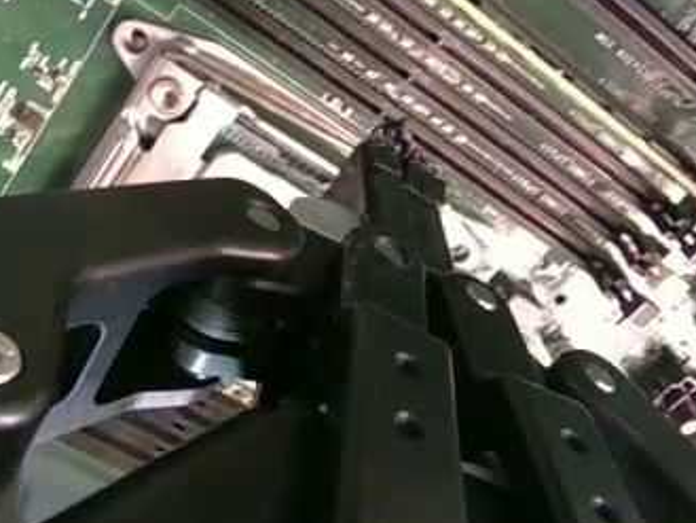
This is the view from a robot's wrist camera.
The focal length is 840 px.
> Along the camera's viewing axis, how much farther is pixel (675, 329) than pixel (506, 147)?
Roughly 1.3 inches.
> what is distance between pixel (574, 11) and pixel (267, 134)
Roughly 2.9 inches.
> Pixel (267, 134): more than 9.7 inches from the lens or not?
No.
